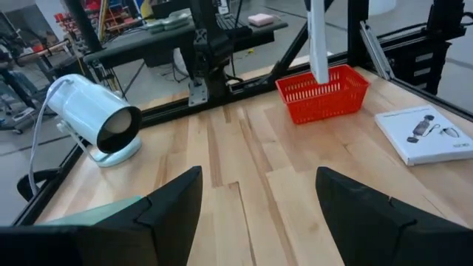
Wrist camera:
1. lateral delta fingertips to the packet at [318, 41]
A: 102 mm right
B: 102 mm left
A
2. What's the along-axis gap between the gripper tips and the packet at [318, 41]?
A: 264 mm
B: 141 mm
A
3. In the camera's picture, would you move the gripper up or down to point at the packet at [318, 41]?
A: up
B: down
A
